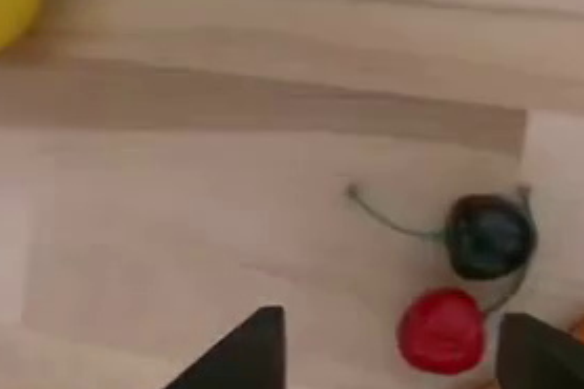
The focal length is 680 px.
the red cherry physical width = 2.3cm
